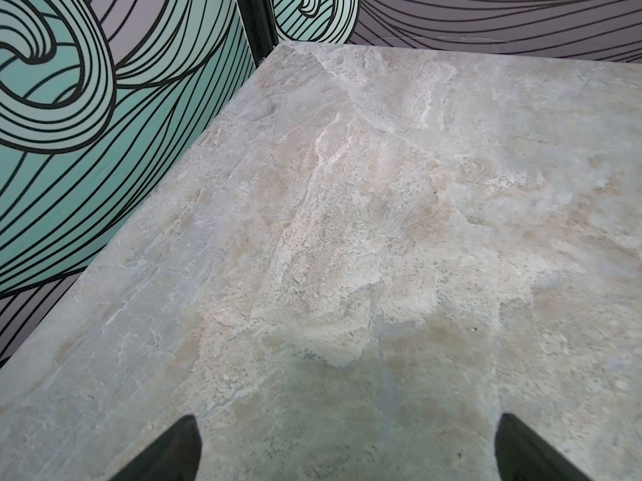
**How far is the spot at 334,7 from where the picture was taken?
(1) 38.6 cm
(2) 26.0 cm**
(1)

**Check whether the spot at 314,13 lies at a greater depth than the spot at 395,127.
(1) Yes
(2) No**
(1)

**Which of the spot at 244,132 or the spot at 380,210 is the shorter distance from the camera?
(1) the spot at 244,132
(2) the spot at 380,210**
(2)

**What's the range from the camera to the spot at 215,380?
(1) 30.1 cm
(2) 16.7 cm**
(2)

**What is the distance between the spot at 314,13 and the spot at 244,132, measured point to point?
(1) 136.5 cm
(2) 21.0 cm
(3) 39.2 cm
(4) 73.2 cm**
(2)

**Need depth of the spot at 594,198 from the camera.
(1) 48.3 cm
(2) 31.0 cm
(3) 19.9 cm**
(3)

